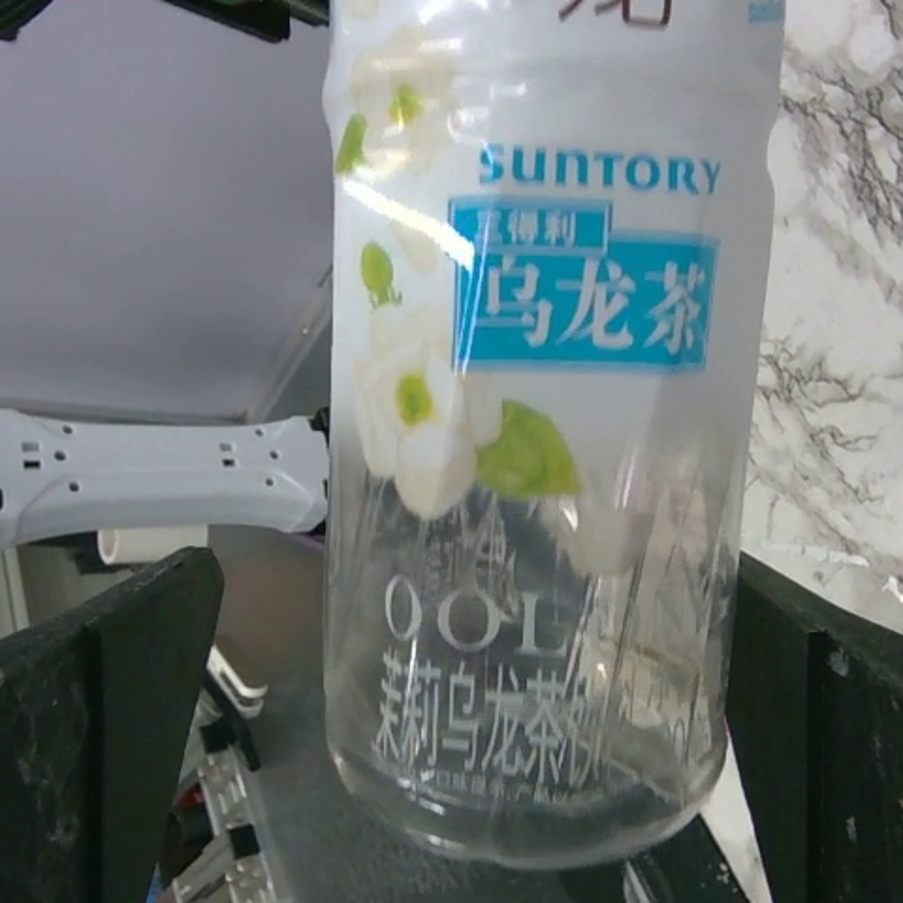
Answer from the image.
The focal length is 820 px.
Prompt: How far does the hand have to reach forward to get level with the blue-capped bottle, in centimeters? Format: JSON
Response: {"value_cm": 0.6}

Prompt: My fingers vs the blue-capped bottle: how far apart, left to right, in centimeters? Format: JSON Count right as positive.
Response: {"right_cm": 1.3}

